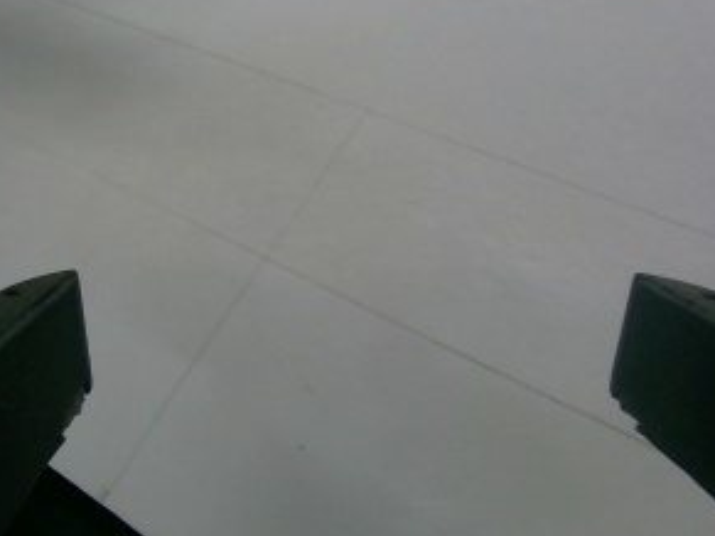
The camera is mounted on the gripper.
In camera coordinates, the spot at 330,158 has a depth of 24.6 centimetres.
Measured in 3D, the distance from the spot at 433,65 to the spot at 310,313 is 14.7 centimetres.
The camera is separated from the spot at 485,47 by 27.9 centimetres.
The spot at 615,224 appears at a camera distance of 23.2 centimetres.
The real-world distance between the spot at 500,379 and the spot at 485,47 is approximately 17.3 centimetres.
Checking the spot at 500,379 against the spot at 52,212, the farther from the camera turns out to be the spot at 52,212.
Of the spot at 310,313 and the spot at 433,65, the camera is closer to the spot at 310,313.
